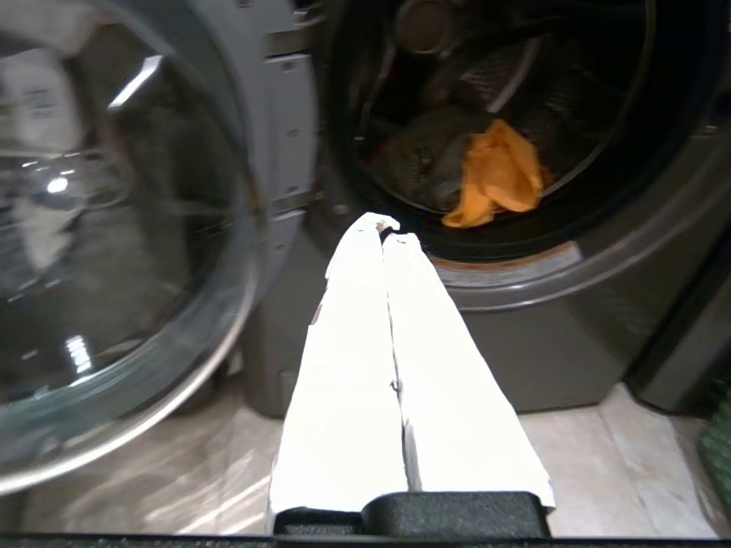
how wide the orange cloth at pixel (498, 174) is? (in m)
=> 0.12 m.
